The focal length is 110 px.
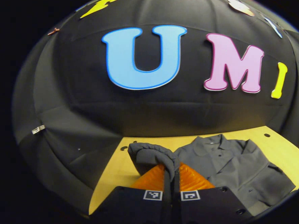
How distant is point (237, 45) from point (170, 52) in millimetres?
312

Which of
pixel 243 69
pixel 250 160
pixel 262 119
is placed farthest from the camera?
pixel 262 119

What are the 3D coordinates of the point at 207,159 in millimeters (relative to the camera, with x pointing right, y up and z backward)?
(240, -233, -376)

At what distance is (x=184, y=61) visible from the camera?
351mm

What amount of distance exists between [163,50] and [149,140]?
19.68 inches

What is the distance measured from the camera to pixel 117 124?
1.769 feet

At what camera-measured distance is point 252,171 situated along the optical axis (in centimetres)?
19.1

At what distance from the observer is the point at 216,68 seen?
1.104 feet

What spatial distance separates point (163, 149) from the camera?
0.15 meters

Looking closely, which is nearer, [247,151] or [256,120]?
[247,151]

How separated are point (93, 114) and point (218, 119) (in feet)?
2.08

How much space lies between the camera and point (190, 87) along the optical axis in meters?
0.40

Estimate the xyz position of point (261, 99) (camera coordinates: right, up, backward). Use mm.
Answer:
(610, 92, -358)

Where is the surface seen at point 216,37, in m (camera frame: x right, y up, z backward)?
(0.237, 0.344, -0.271)

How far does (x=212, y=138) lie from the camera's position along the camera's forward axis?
482 mm

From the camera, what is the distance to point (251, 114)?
0.42 meters

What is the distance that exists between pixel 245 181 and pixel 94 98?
69.3cm

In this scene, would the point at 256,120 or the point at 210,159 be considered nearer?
the point at 210,159

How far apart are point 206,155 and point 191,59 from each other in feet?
1.54

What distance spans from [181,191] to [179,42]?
45.3 centimetres

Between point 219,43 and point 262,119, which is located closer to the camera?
point 219,43

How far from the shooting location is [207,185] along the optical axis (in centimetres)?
6.5

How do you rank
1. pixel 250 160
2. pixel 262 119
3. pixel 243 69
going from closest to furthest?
pixel 250 160
pixel 243 69
pixel 262 119
